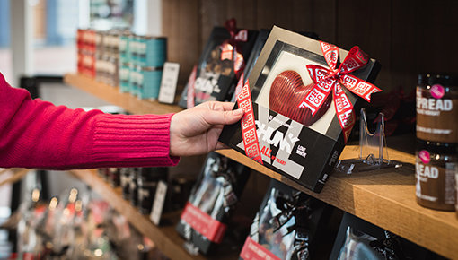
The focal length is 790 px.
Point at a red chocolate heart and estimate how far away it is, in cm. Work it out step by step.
Location: (293, 98)
Edges: (274, 81), (317, 119)
Apparent span = √((317 - 274)² + (119 - 81)²) = 57 px
True span ≈ 7.9 cm
Distance from the camera = focal length × true span / apparent span = 790 × 7.9 / 57 = 109.5 cm
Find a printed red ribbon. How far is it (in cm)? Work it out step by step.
Location: (336, 83)
Edges: (338, 47), (345, 141)
Apparent span = √((345 - 338)² + (141 - 47)²) = 94 px
True span ≈ 12.0 cm
Distance from the camera = focal length × true span / apparent span = 790 × 12.0 / 94 = 100.9 cm
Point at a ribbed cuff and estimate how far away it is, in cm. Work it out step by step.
Location: (133, 141)
Edges: (94, 139), (169, 143)
Apparent span = √((169 - 94)² + (143 - 139)²) = 75 px
True span ≈ 12.0 cm
Distance from the camera = focal length × true span / apparent span = 790 × 12.0 / 75 = 126.4 cm
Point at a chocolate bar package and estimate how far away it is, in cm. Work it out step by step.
Location: (284, 114)
Edges: (291, 178), (305, 37)
Apparent span = √((305 - 291)² + (178 - 37)²) = 142 px
True span ≈ 19.3 cm
Distance from the camera = focal length × true span / apparent span = 790 × 19.3 / 142 = 107.4 cm
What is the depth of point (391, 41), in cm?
135.2
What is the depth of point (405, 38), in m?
1.32
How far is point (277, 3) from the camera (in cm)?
164.2
